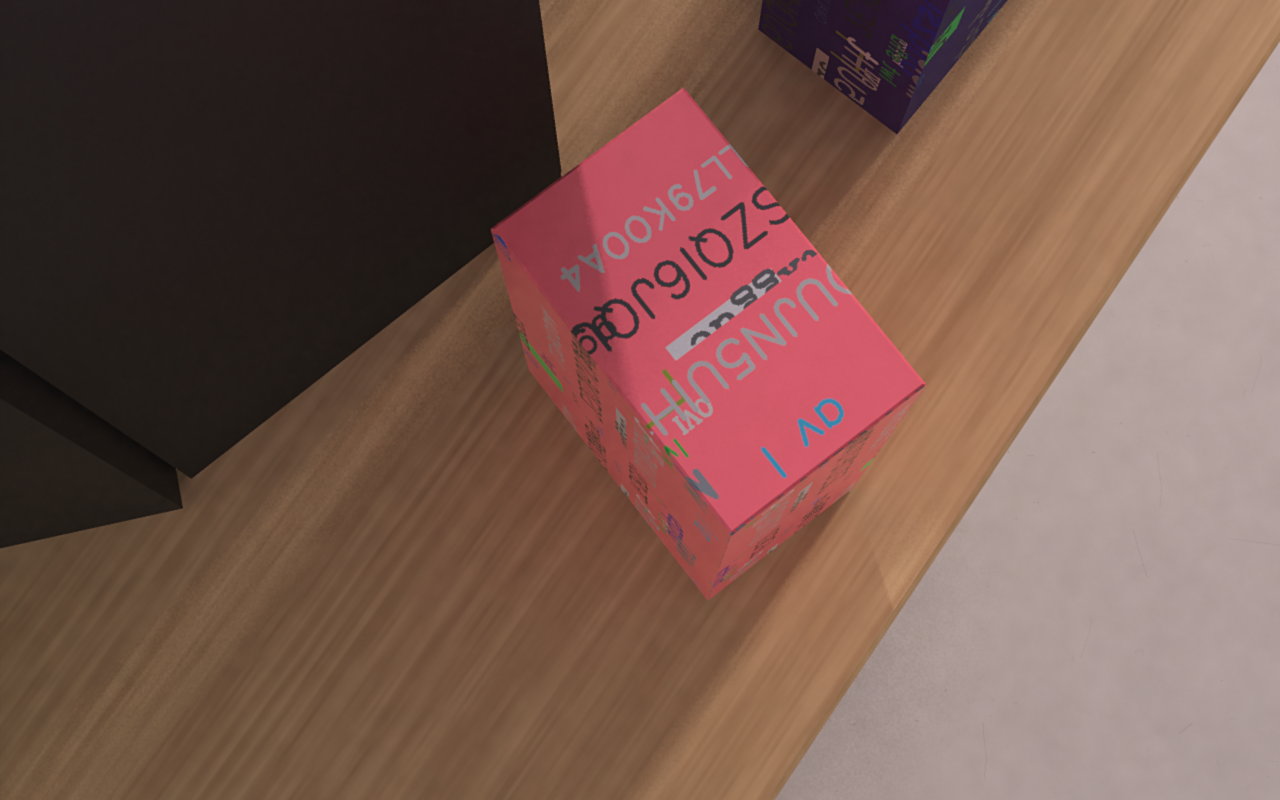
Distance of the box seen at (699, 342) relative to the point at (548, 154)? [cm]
around 16.0 centimetres

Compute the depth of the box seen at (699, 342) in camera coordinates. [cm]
around 46.9 centimetres

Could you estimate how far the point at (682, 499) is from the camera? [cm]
around 49.9 centimetres

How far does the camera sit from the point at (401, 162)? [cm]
around 52.4 centimetres

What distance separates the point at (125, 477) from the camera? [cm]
around 56.2 centimetres

